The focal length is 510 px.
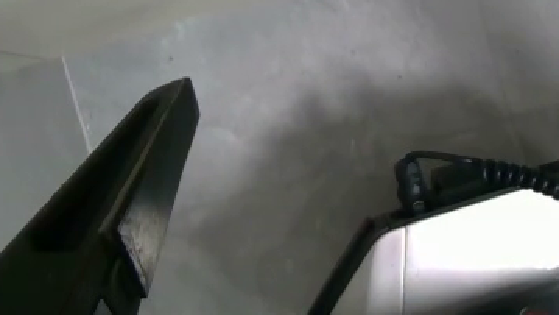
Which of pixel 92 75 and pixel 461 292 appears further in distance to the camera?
pixel 92 75

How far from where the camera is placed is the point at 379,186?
64.9 cm

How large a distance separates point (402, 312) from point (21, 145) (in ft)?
1.443

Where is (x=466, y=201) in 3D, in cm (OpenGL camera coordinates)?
(15.9, -3.8, -41.5)

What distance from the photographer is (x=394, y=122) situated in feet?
2.107

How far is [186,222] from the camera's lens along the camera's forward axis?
678mm

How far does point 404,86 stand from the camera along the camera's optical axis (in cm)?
63.7

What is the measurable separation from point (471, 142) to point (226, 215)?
1.090 feet

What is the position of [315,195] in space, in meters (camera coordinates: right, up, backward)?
(0.048, -0.049, -0.659)

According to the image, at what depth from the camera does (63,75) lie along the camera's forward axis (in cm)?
66.3

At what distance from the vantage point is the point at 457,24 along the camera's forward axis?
62.5 cm

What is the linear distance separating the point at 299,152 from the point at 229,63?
0.142m

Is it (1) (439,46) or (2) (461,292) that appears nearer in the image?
(2) (461,292)

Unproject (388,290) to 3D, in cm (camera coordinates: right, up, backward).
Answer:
(9.5, -11.5, -43.8)

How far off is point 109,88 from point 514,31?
0.521 metres

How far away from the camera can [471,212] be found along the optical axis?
0.409 metres

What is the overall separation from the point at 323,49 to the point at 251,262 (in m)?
0.292

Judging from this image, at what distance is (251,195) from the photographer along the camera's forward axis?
667 mm

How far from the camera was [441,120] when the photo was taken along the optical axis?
63.9 centimetres

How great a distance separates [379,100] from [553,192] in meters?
0.280

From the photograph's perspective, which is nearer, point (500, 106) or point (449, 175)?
point (449, 175)
